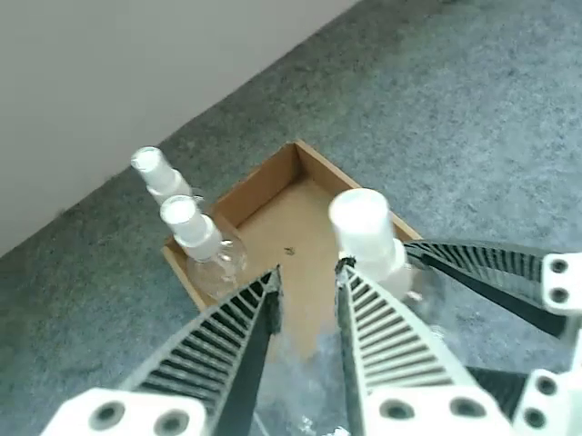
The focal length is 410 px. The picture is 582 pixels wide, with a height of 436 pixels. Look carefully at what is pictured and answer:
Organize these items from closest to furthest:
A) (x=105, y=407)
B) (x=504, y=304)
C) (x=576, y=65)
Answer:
1. (x=105, y=407)
2. (x=504, y=304)
3. (x=576, y=65)

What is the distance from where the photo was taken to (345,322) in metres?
0.11

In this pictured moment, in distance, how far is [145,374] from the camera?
86 millimetres

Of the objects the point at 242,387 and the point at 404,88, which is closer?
the point at 242,387

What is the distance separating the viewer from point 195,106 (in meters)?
0.47

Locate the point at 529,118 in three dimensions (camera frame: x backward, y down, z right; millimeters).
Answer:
(-360, -87, 209)

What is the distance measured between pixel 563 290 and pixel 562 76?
0.32m

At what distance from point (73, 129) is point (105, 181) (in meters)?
0.07

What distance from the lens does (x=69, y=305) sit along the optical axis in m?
0.39

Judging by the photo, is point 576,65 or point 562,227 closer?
point 562,227

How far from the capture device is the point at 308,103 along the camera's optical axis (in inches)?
17.48

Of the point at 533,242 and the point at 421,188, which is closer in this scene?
the point at 533,242

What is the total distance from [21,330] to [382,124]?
15.57 inches

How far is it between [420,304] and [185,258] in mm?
243

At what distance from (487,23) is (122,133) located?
406mm

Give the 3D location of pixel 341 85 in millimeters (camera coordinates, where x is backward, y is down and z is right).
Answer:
(-445, -143, 55)

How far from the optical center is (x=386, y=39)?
464 mm

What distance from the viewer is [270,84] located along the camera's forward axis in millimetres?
477

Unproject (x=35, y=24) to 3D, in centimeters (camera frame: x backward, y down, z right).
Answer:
(-33.9, -16.1, -21.1)

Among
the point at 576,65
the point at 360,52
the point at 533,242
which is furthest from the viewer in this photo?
the point at 360,52

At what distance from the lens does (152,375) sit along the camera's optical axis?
87 mm

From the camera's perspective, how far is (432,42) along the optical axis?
0.44 meters

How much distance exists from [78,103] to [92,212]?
0.378 feet
